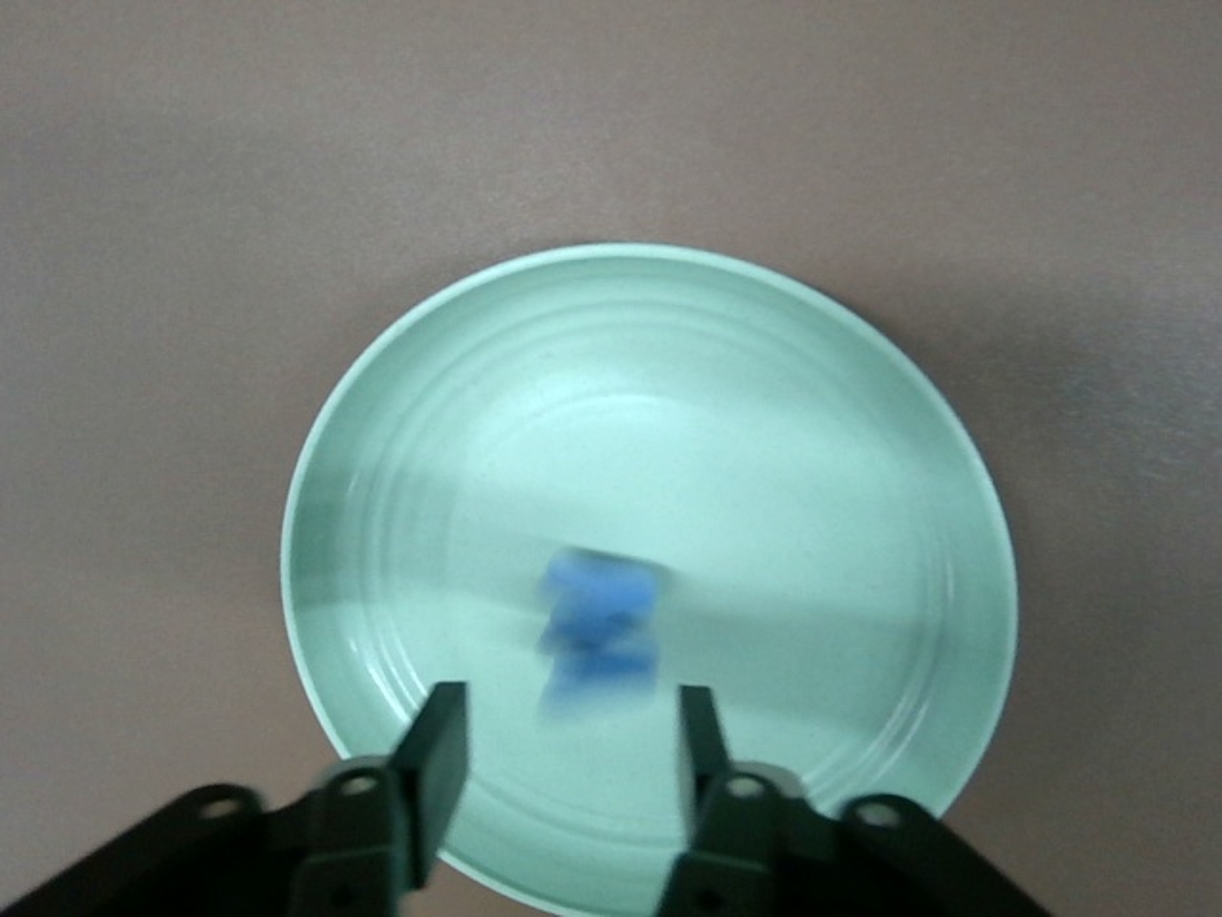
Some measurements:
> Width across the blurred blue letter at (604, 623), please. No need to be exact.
32 millimeters
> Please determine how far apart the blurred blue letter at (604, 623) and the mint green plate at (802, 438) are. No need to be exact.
79 millimeters
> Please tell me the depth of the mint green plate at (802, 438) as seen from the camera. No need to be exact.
199 millimeters
